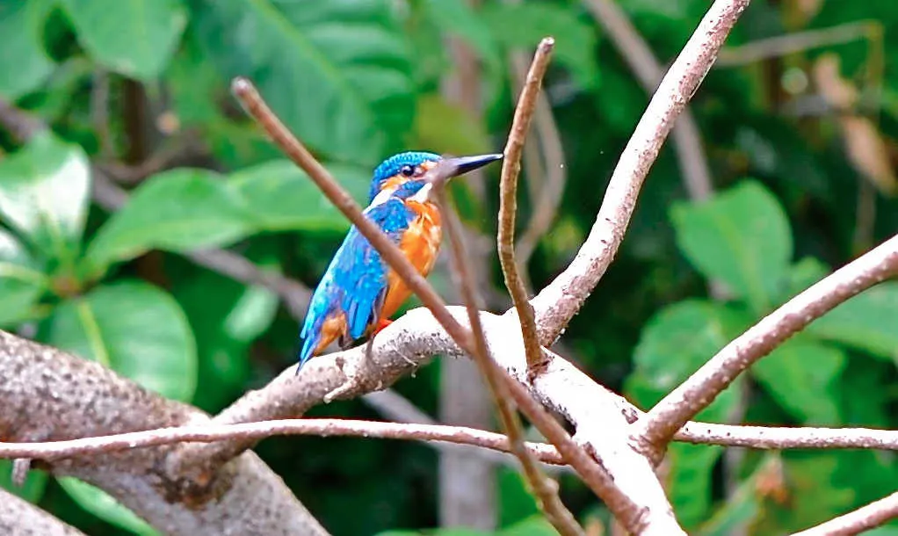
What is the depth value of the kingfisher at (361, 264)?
89.5 cm
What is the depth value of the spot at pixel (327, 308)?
89.4 cm
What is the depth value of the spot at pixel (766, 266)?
116.7 cm
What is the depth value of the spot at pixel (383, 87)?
113.6 cm
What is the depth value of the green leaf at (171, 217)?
105.7 cm
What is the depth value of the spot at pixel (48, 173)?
107.4 cm
